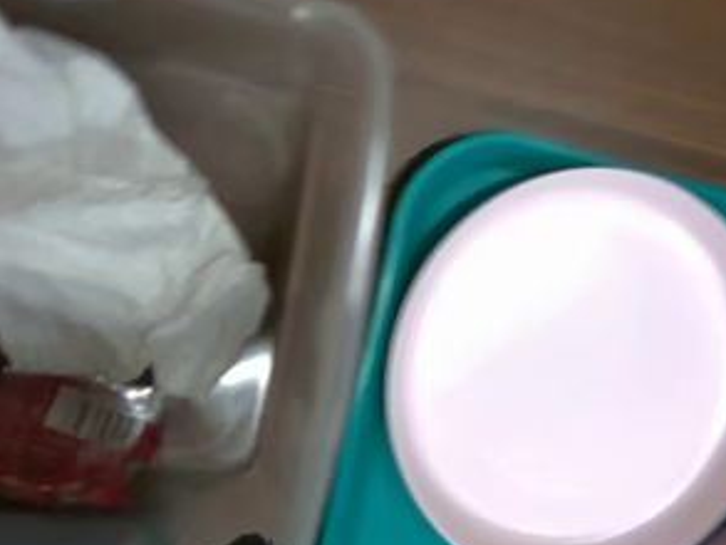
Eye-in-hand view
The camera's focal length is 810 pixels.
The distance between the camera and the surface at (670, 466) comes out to 362 mm.
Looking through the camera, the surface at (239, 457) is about 341 mm away.
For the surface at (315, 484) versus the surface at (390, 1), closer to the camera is the surface at (315, 484).
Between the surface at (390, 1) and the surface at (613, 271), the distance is 151 mm.
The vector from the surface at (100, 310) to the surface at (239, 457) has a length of 80 mm.
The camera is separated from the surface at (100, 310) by 318 mm.
